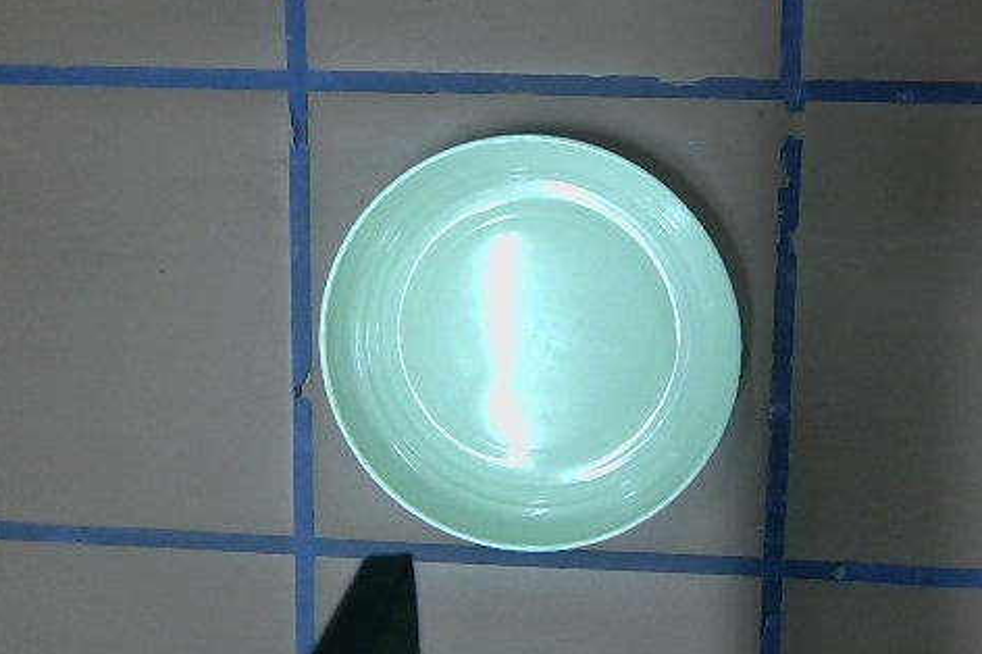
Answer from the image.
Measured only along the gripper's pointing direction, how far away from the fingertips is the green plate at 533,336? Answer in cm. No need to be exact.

About 32 centimetres, forward only.

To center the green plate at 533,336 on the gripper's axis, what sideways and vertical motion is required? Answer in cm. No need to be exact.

It's 6 centimetres to the left and 3 centimetres down.

